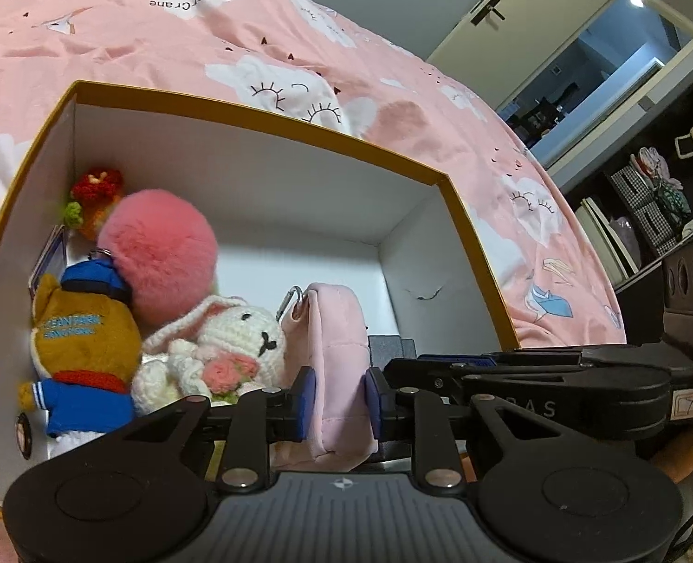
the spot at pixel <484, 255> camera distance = 247 millimetres
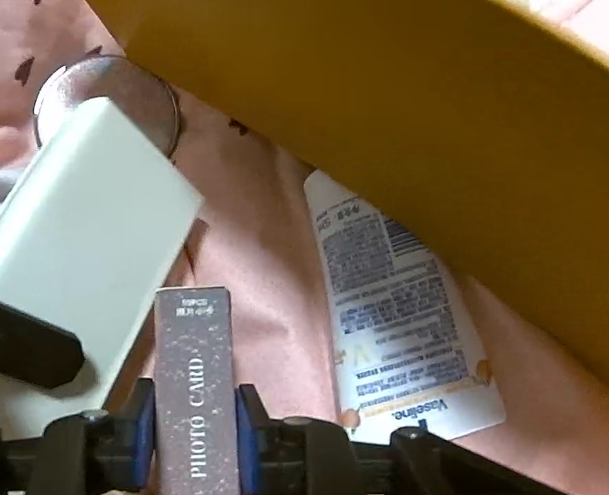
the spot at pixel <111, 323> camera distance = 158 millimetres
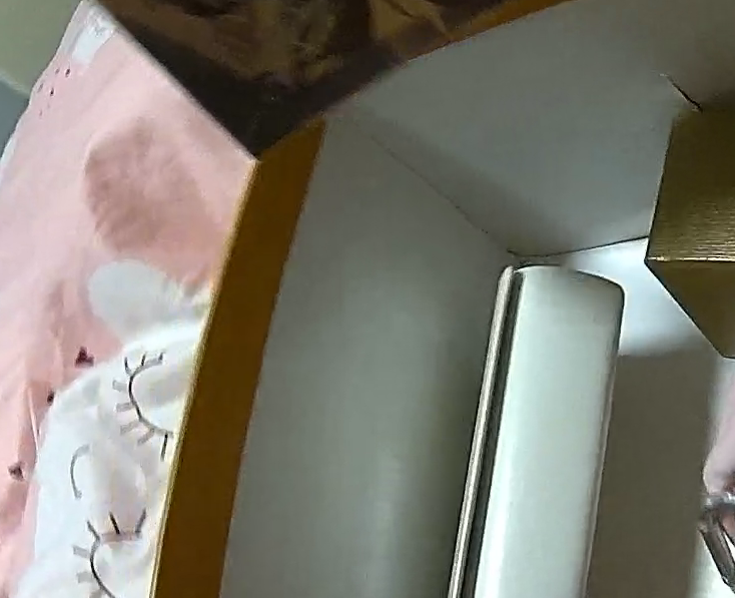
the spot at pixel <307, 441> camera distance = 163 millimetres
